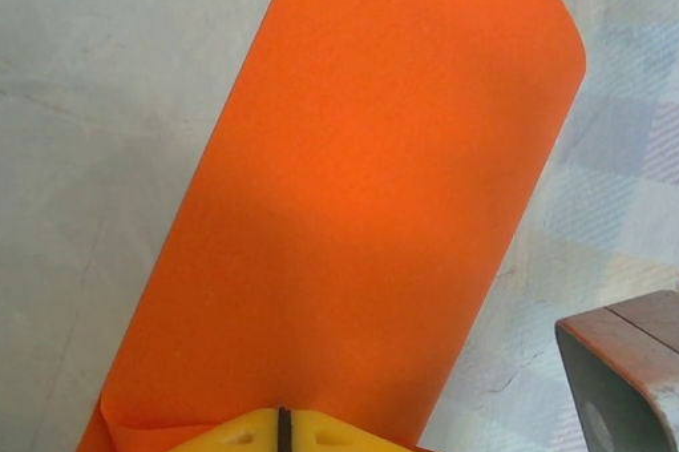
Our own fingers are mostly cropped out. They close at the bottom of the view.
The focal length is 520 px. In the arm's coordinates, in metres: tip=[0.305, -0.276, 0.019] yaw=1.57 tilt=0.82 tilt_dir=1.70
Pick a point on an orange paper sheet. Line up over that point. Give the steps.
Orange paper sheet: pixel (411, 76)
Spot straight below the gripper: (274, 433)
Offset right in the picture ~ 0.033 m
Offset up in the picture ~ 0.060 m
Picture right, in the arm's axes = (cos(yaw), sin(yaw)) = (cos(1.57), sin(1.57)) = (0.001, 1.000)
Picture up, in the arm's axes = (-sin(yaw), cos(yaw)) = (-1.000, 0.001)
Move = offset right * picture right + offset up * picture up = 0.033 * (0.001, 1.000) + 0.060 * (-1.000, 0.001) = (-0.060, 0.033) m
New position = tip + move = (0.305, -0.276) + (-0.060, 0.033) = (0.245, -0.243) m
Length of the move = sqrt((-0.060)**2 + 0.033**2) = 0.068 m
Lined up before the move (within 0.02 m)? 0.068 >= 0.02, so no
